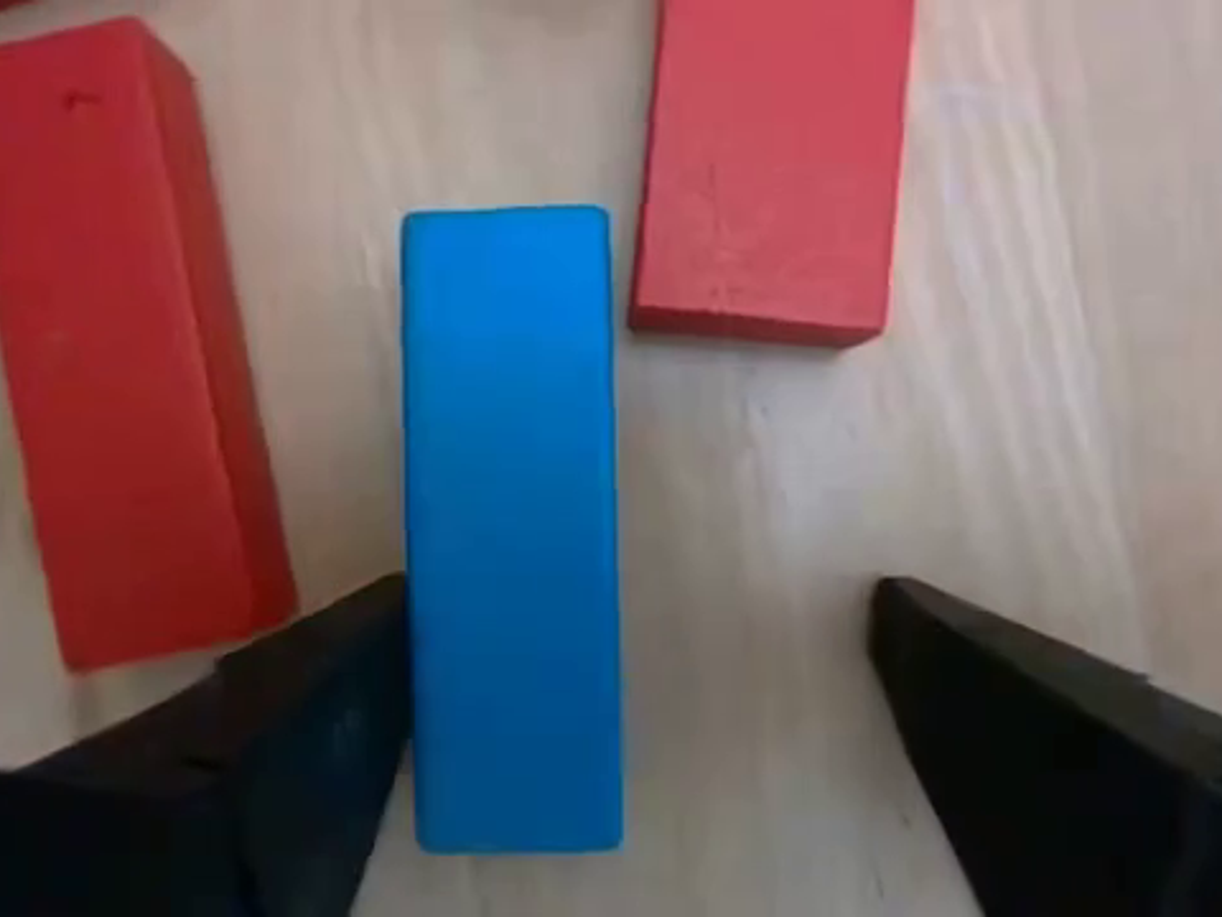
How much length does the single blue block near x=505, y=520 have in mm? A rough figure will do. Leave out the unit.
63

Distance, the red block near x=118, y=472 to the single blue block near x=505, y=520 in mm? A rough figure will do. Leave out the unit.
43

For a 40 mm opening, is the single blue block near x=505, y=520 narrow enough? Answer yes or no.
Yes.

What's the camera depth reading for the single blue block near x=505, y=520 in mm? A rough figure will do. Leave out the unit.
78

